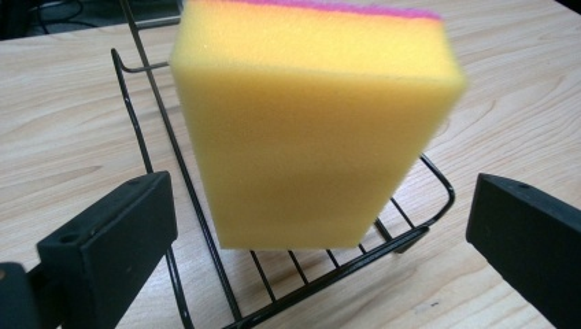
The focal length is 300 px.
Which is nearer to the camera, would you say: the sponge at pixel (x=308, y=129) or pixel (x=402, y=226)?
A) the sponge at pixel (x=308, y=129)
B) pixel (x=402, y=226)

A) the sponge at pixel (x=308, y=129)

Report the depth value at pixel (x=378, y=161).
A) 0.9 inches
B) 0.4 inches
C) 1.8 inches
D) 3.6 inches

D) 3.6 inches

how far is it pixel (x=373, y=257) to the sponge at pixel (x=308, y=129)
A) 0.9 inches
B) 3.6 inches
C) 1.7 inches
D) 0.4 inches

B) 3.6 inches

